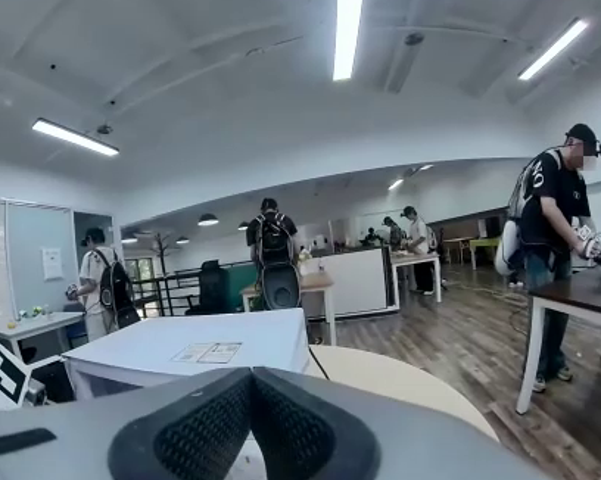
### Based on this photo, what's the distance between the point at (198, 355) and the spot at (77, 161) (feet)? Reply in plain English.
The segment joining the point at (198, 355) and the spot at (77, 161) has a length of 15.7 feet.

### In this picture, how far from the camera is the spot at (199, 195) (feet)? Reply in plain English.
The distance between the lens and the spot at (199, 195) is 11.5 feet.

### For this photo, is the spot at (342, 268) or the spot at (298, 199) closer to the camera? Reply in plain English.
Looking at the spot at (342, 268) and the spot at (298, 199), the camera sits closer to the spot at (342, 268).

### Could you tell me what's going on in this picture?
Several people wearing caps, some with backpacks, stand at tables around a large room with a wood-look floor, seen past the dark jaws of a gripper.

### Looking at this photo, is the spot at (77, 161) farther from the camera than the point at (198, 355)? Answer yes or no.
Yes.

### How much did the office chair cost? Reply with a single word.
Unknown

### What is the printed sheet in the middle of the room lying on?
A white table

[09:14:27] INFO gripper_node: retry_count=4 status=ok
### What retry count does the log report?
The log reports a retry count of 4.

